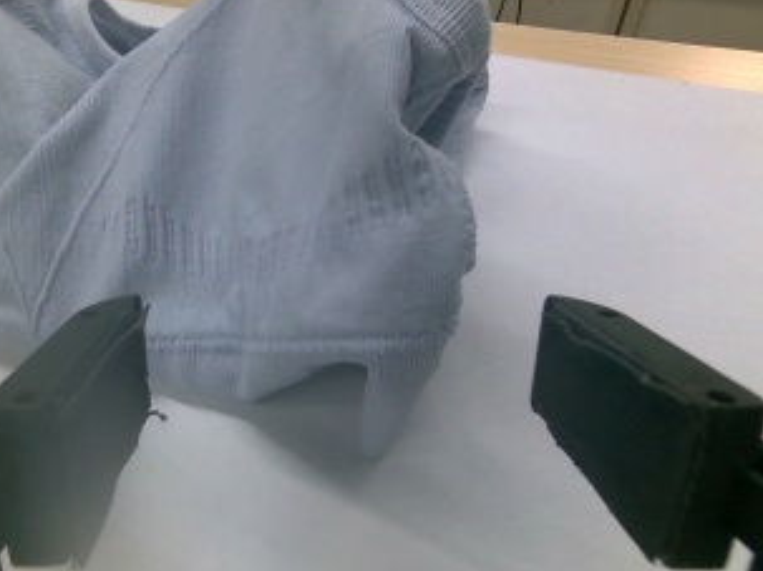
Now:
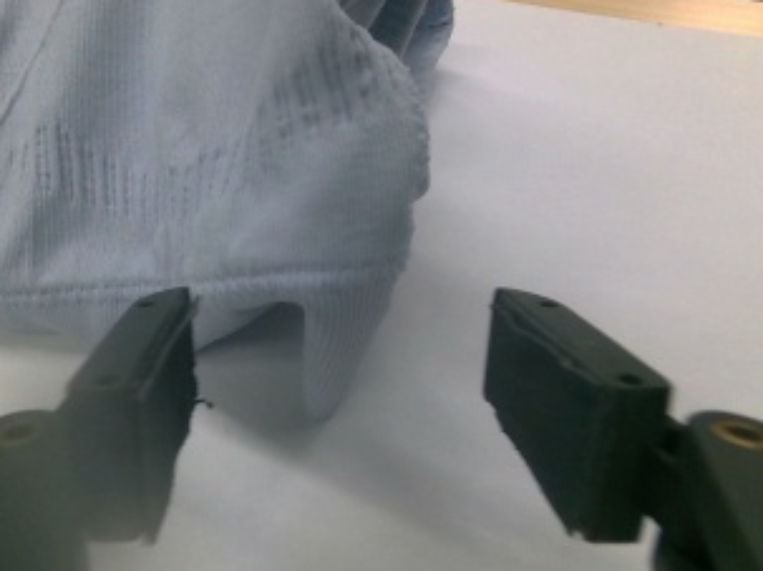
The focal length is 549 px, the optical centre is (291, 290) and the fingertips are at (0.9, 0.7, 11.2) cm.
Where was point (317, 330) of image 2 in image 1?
[378, 386]
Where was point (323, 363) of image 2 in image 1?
[381, 413]
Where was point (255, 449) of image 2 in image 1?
[314, 484]
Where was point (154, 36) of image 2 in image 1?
[231, 124]
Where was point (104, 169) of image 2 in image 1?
[183, 235]
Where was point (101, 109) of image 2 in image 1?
[182, 183]
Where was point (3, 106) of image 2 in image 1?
[98, 180]
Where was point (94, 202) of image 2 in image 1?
[174, 263]
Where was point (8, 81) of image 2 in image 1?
[103, 158]
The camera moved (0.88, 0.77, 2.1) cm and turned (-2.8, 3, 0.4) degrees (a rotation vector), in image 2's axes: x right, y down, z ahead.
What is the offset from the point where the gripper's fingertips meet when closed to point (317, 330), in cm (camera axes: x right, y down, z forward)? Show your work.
In image 1: (378, 386)
Lens distortion: small
Corrected for the turn = (378, 386) rotated by (2.8, -3, -0.4) degrees = (349, 357)
Disparity in x = 349 - 317 = 32 px
Pixels from centre = 349 - 291 = 58 px
Depth = (focal length * move right - pixels from centre * move ahead) / disparity = (549 * 0.88 - 58 * 2.1) / 32 = (483.12 - 121.8) / 32 = 361.32 / 32 = 11.3 cm
Right of the camera = (x - centre x) * depth / focal length = (317 - 291) * 11.3 / 549 = 0.5 cm
Down from the camera = (y - centre y) * depth / focal length = (330 - 290) * 11.3 / 549 = 0.8 cm
From the fingertips = (right, down, depth) - fingertips = (0.5, 0.8, 11.3) - (0.9, 0.7, 11.2) = (-0.4, 0.1, 0.1) cm
Would closing now pinch that exact spot? yes
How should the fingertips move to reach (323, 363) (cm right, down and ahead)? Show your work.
In image 1: (381, 413)
Lens distortion: small
Corrected for the turn = (381, 413) rotated by (2.8, -3, -0.4) degrees = (352, 384)
Disparity in x = 352 - 323 = 29 px
Pixels from centre = 352 - 291 = 61 px
Depth = (focal length * move right - pixels from centre * move ahead) / disparity = (549 * 0.88 - 61 * 2.1) / 29 = (483.12 - 128.1) / 29 = 355.02 / 29 = 12.2 cm
Right of the camera = (x - centre x) * depth / focal length = (323 - 291) * 12.2 / 549 = 0.7 cm
Down from the camera = (y - centre y) * depth / focal length = (363 - 290) * 12.2 / 549 = 1.6 cm
From the fingertips = (right, down, depth) - fingertips = (0.7, 1.6, 12.2) - (0.9, 0.7, 11.2) = (-0.2, 0.9, 1.0) cm
Would closing now pinch that exact spot? maybe
